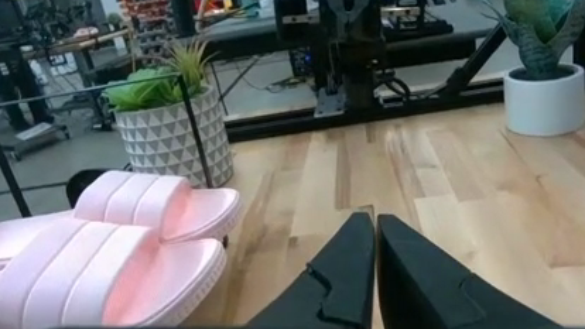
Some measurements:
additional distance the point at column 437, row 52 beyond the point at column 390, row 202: 0.382 m
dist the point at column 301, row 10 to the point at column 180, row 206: 0.338 m
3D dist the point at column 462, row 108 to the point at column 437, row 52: 0.263 m
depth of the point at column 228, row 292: 0.357 m
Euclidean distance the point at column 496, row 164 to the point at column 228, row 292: 0.271 m
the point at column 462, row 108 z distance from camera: 0.565 m
